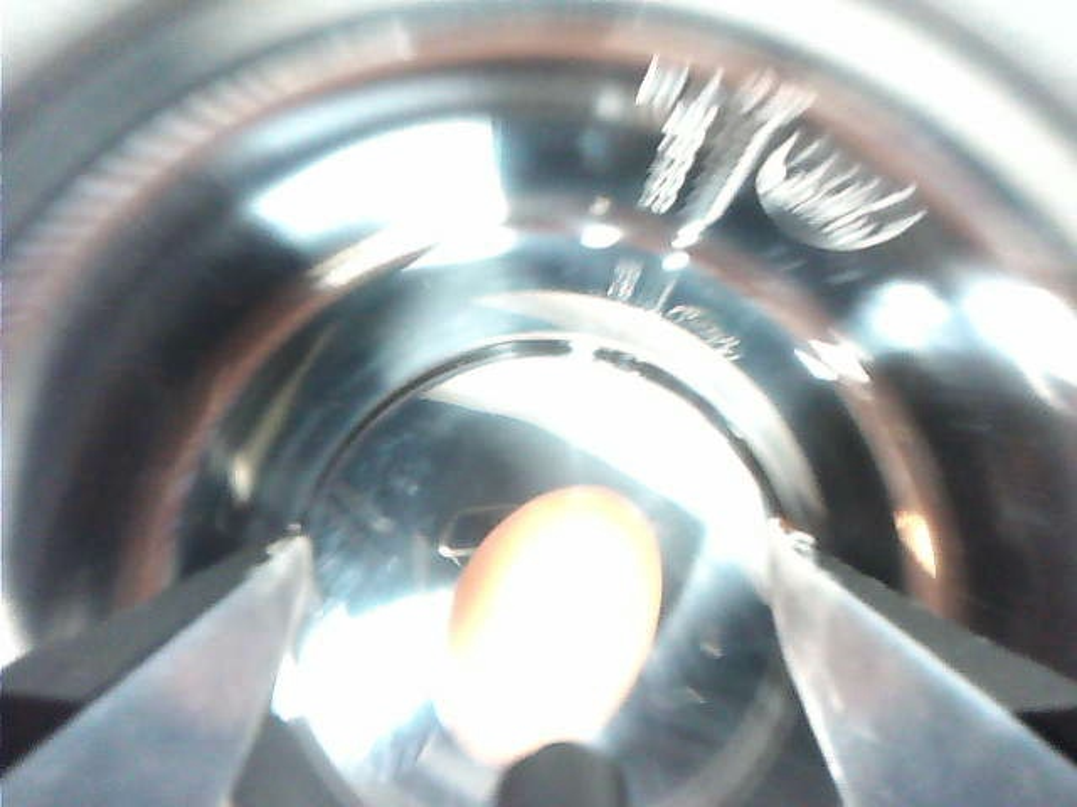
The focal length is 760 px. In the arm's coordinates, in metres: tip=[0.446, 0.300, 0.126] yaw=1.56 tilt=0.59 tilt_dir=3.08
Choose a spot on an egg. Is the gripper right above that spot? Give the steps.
Egg: at (559, 592)
Spot straight below the gripper: (545, 551)
Gap right in the image: about 0.003 m
Gap up in the image: about -0.008 m
Image right, in the arm's axes = (cos(yaw), sin(yaw)) = (cos(1.56), sin(1.56)) = (0.011, 1.000)
Image up, in the arm's axes = (-sin(yaw), cos(yaw)) = (-1.000, 0.011)
Move = gap right * image right + gap up * image up = 0.003 * (0.011, 1.000) + (-0.008) * (-1.000, 0.011) = (0.008, 0.003) m
Goal = tip + move = (0.446, 0.300) + (0.008, 0.003) = (0.454, 0.303) m
Distance to move = sqrt(0.008^2 + 0.003^2) = 0.009 m
Lined up (within 0.02 m)? 0.009 < 0.02, so yes
